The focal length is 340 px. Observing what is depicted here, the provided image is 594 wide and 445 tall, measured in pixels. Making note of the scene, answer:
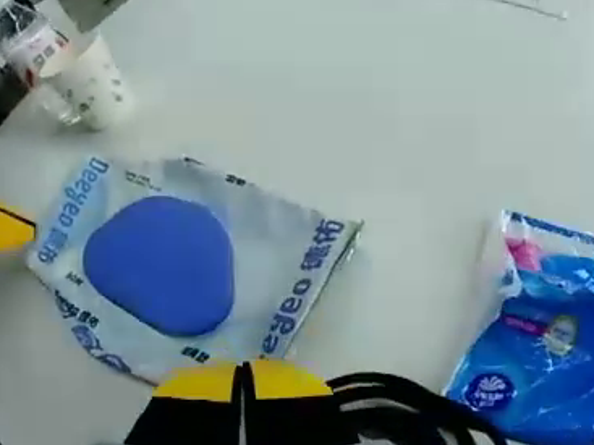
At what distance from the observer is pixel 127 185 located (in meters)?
0.22

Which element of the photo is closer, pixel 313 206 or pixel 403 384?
pixel 403 384

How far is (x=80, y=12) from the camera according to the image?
3.11 m

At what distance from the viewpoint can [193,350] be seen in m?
0.15

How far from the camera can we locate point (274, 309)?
0.16 metres

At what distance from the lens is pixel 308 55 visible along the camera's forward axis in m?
0.27

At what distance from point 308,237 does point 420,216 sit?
6.2 centimetres

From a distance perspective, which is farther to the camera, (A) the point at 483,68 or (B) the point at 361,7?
(B) the point at 361,7

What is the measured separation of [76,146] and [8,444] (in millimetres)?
279

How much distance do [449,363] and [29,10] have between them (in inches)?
16.87

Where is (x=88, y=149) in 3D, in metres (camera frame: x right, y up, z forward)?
(-0.192, 0.068, 0.271)

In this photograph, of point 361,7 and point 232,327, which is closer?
point 232,327

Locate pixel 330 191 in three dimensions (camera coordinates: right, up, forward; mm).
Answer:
(20, 17, 195)

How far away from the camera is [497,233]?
6.30 inches

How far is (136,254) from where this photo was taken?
0.601 feet

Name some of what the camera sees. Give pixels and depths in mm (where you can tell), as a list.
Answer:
- wipes pack (185, 264): 175 mm
- blue packet (568, 335)

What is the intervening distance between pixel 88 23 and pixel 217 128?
4.27 meters

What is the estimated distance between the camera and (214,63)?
0.29 meters
